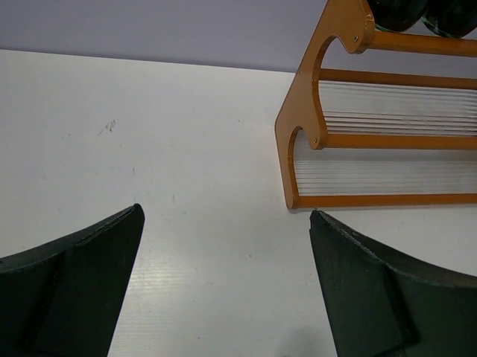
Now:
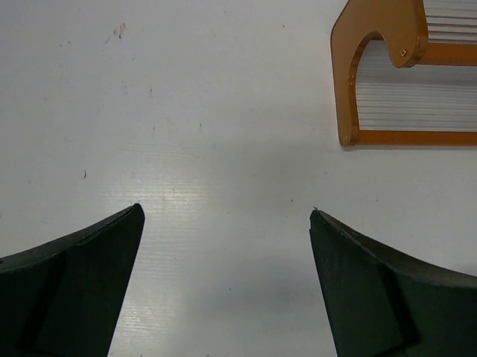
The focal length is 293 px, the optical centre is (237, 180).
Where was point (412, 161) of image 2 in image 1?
[346, 219]
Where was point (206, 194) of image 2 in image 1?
[178, 253]
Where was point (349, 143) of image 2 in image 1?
[293, 206]
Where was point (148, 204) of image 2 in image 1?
hidden
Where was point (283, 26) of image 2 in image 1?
[238, 121]
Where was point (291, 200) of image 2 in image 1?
[249, 255]
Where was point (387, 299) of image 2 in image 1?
on the gripper
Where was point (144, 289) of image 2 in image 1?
[120, 342]
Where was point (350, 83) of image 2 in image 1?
[289, 161]
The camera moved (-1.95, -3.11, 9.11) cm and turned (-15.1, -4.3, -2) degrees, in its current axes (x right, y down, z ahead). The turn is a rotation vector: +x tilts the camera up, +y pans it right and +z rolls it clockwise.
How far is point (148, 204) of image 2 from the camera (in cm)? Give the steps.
In image 1: hidden, so can't triangulate
Depth by eye ≈ 38.3 cm
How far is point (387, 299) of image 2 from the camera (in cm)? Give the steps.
In image 1: it moves with the camera, so can't triangulate
Depth by eye ≈ 7.3 cm
